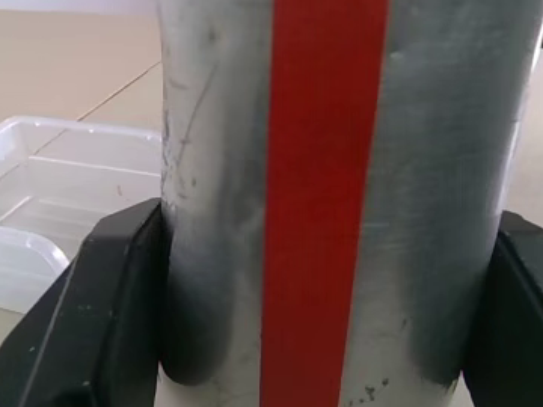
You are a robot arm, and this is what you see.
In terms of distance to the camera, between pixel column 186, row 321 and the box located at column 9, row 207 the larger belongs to the box located at column 9, row 207.
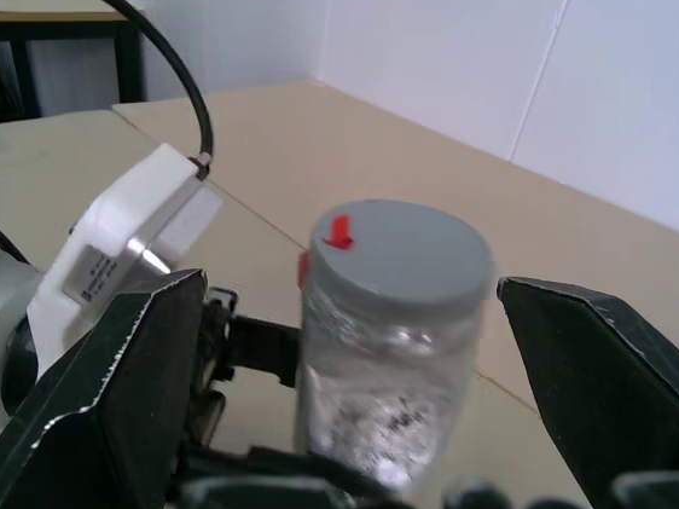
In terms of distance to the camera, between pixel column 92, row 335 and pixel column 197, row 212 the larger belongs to pixel column 197, row 212.
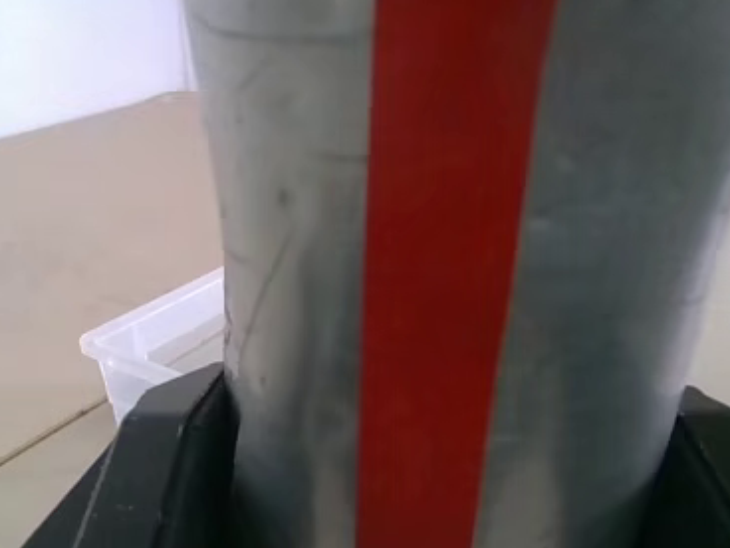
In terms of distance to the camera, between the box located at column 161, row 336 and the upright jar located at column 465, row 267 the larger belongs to the box.
